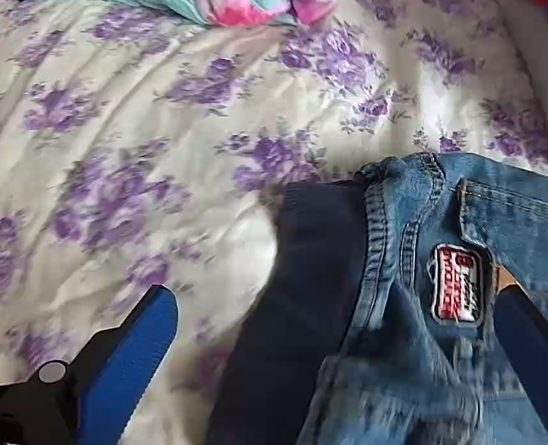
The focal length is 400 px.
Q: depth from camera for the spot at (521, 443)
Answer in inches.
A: 4.5
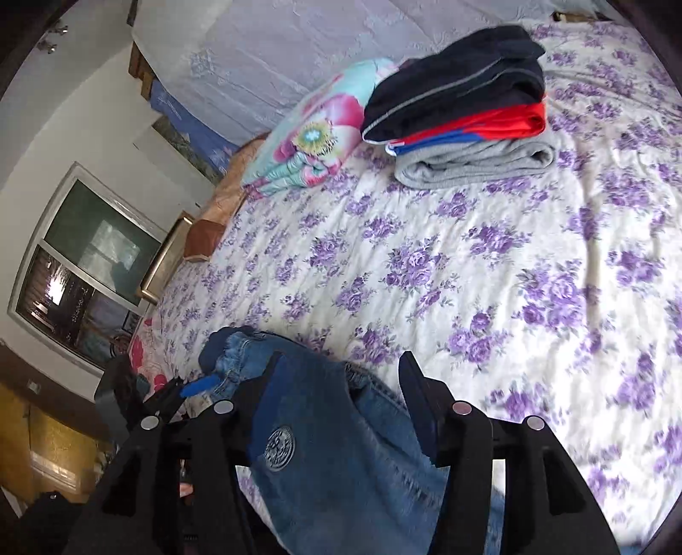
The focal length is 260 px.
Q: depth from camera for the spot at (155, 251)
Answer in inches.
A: 61.0
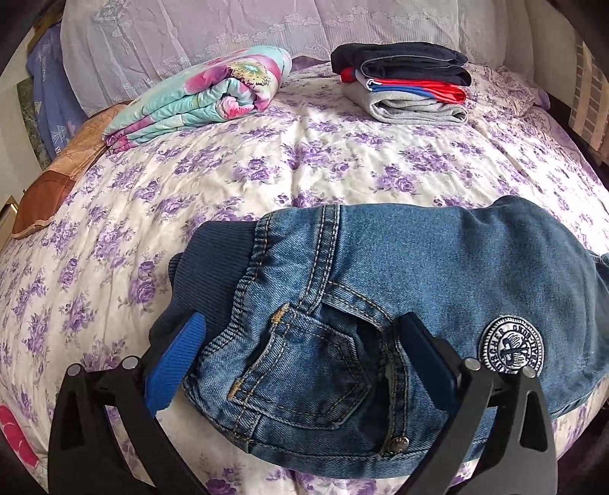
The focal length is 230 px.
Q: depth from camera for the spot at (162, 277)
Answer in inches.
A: 6.2
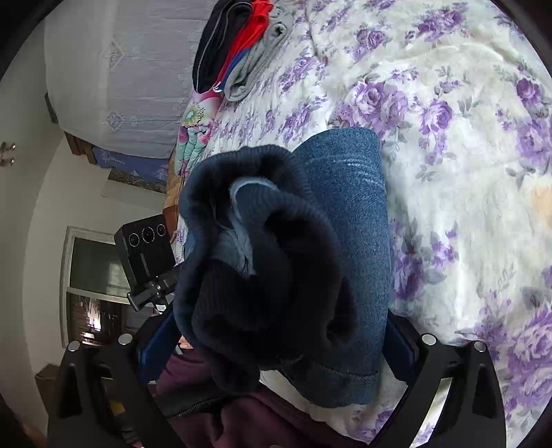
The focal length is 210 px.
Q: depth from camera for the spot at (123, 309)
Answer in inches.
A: 69.8
